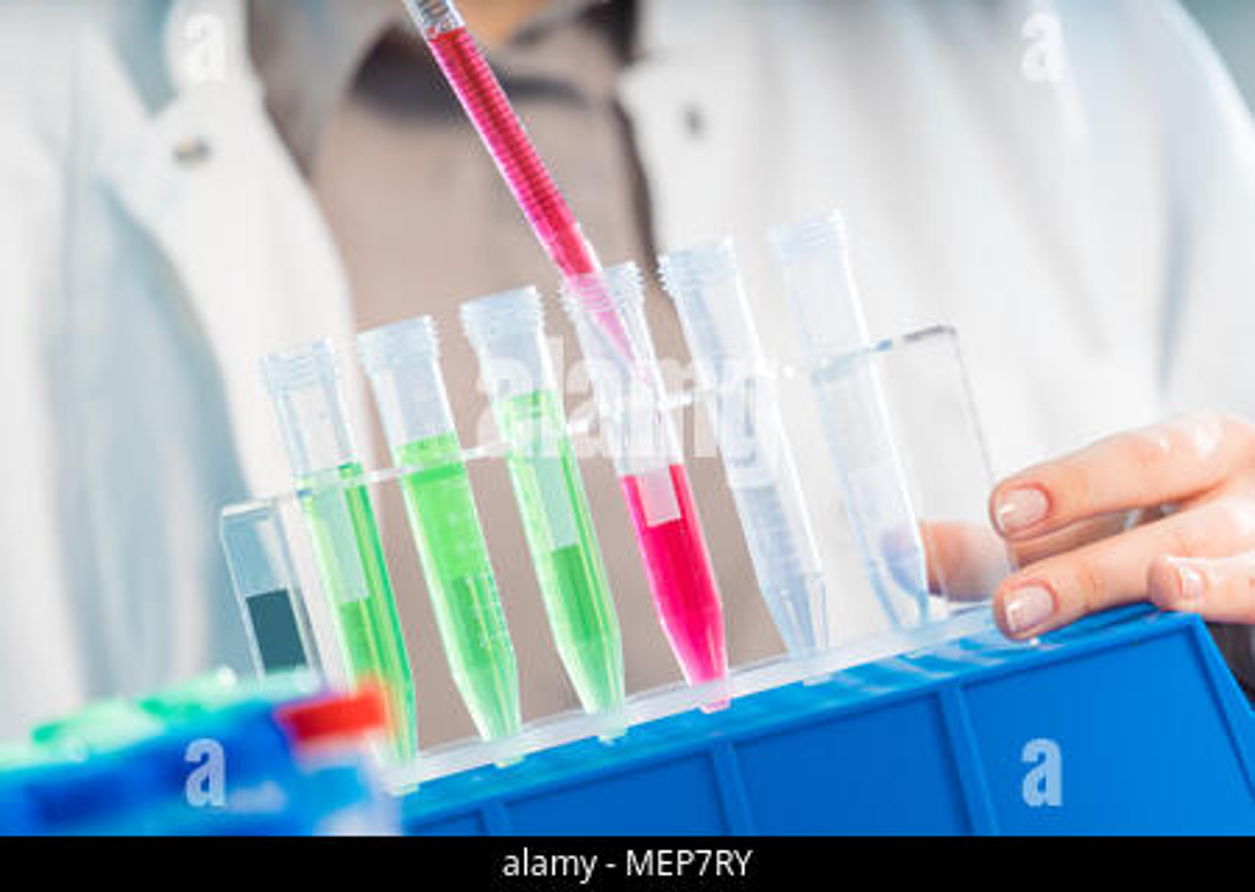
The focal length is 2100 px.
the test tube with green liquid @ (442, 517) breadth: 1.6 cm
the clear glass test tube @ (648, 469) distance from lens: 52.3 cm
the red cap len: 1.8 cm
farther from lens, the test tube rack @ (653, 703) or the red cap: the test tube rack
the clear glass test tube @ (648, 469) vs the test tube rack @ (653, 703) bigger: the test tube rack
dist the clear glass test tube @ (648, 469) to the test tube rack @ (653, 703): 5.8 cm
